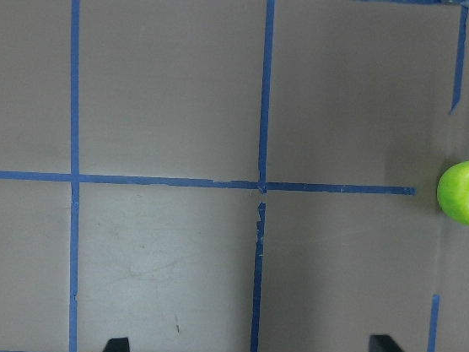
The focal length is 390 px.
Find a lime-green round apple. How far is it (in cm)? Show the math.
Position in the image: (460, 187)
Opposite edges: (460, 163), (460, 222)
Size in pixels = 222 − 163 = 59 px
Actual size ≈ 7.1 cm
Depth = focal length × actual size ÷ size in pixels = 390 × 7.1 ÷ 59 = 46.9 cm
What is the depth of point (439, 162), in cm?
50.2
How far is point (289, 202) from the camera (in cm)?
50.5
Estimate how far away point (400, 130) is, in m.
0.498
